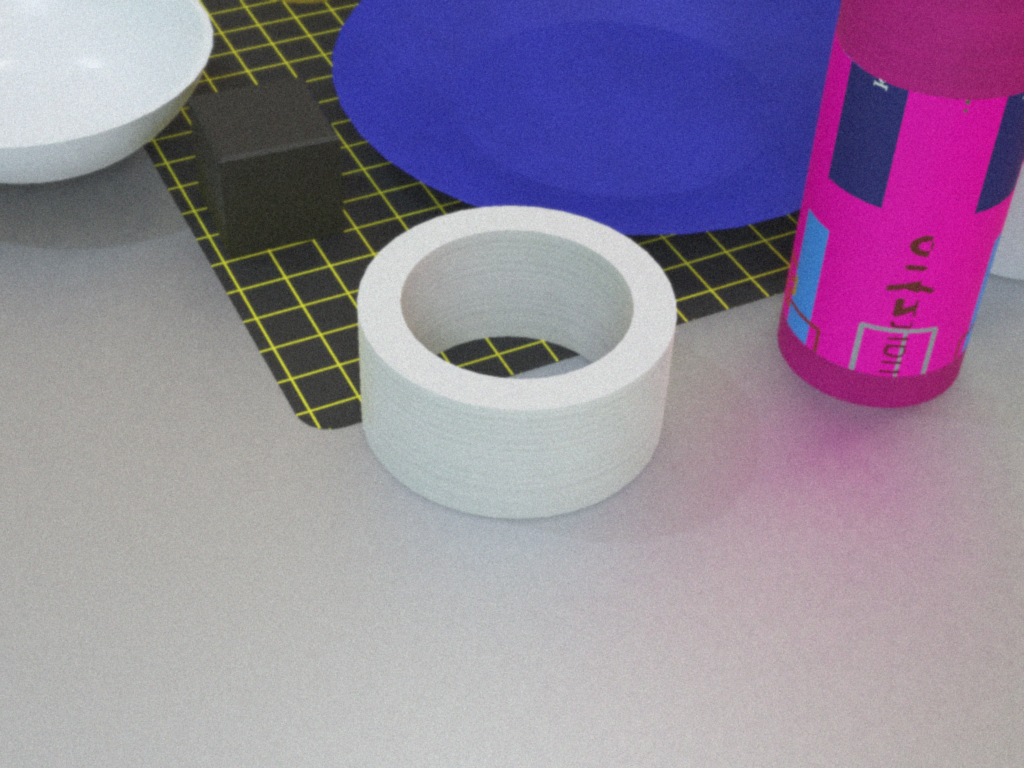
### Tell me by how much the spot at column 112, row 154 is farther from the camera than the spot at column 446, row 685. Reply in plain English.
The extra depth of the spot at column 112, row 154 over the spot at column 446, row 685 is 5.8in.

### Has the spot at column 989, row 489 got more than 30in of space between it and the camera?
nope

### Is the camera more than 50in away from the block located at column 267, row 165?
nope

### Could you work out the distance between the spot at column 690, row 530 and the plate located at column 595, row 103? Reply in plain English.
The distance from the spot at column 690, row 530 to the plate located at column 595, row 103 is 9.6in.

